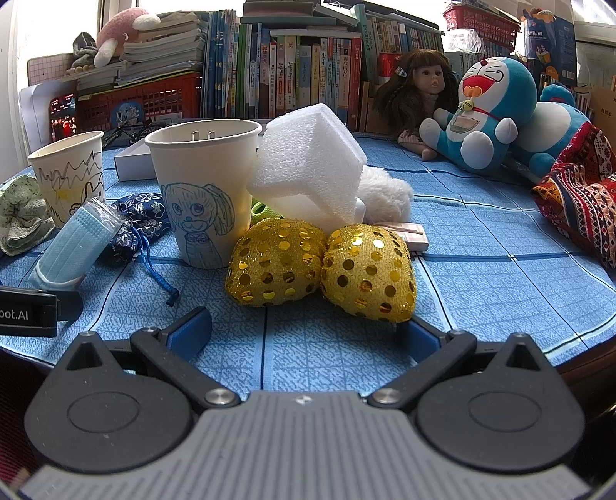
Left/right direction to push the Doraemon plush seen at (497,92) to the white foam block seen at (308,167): left.
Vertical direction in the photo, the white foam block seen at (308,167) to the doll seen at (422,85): up.
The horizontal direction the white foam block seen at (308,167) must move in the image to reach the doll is right.
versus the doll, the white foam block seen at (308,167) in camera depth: closer
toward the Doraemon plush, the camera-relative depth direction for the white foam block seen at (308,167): farther
